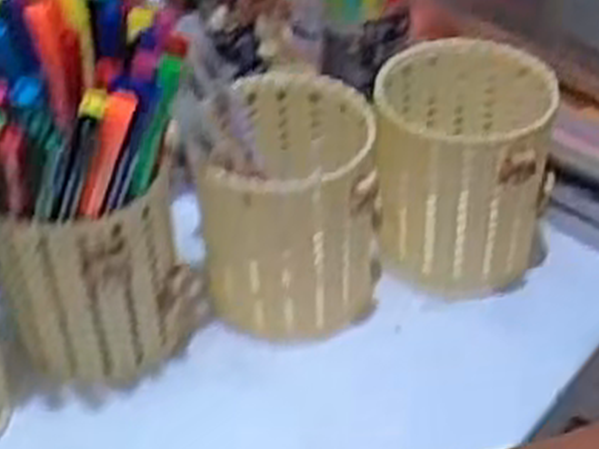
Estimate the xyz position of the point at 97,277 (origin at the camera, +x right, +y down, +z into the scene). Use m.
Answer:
(-0.084, 0.023, 0.497)

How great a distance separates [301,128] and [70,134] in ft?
0.547

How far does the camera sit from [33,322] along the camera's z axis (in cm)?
52.9

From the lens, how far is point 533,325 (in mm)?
575

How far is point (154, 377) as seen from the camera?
54.5 centimetres

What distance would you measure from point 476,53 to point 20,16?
22.5 centimetres

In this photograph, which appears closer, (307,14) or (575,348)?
(575,348)

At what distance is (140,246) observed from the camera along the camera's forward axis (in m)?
0.514

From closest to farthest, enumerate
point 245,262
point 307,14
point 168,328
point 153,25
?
point 153,25 < point 168,328 < point 245,262 < point 307,14

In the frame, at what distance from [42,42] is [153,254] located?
103 mm

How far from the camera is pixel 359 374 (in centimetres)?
54.2

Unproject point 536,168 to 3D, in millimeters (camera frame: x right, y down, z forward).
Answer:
(111, -26, 538)

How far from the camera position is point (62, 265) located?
49.8cm

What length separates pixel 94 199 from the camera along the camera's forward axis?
1.611 ft

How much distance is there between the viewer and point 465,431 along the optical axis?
52.7cm

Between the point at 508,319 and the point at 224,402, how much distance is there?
15.3cm

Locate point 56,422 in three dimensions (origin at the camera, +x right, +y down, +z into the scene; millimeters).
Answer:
(-108, 89, 527)

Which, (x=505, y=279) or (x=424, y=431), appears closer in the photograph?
(x=424, y=431)

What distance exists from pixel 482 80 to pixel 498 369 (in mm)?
148

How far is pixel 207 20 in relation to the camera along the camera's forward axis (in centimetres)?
56.1

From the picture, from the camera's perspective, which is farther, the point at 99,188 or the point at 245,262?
the point at 245,262

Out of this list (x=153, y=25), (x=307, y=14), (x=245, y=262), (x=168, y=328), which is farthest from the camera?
(x=307, y=14)
